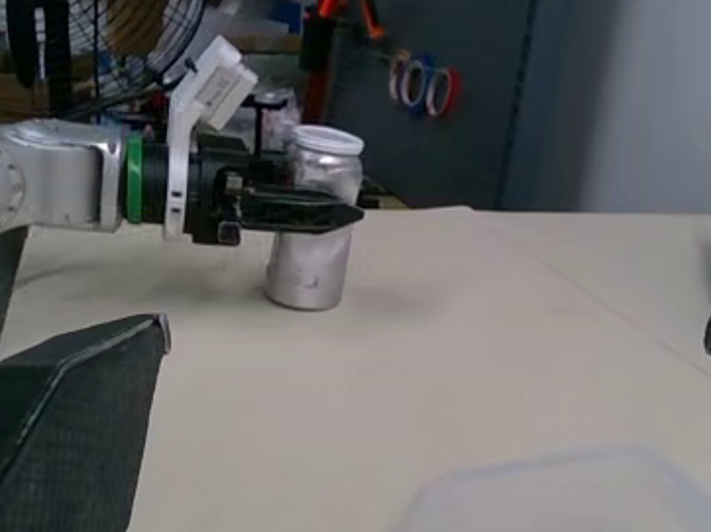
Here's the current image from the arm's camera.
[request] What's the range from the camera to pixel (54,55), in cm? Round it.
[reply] 113cm
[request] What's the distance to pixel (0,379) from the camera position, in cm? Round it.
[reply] 7cm
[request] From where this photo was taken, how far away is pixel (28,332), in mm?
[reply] 462mm
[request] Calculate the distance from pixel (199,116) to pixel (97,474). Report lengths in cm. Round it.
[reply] 39cm
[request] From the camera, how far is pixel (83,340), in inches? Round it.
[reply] 3in
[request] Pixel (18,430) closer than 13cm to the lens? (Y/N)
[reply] Y
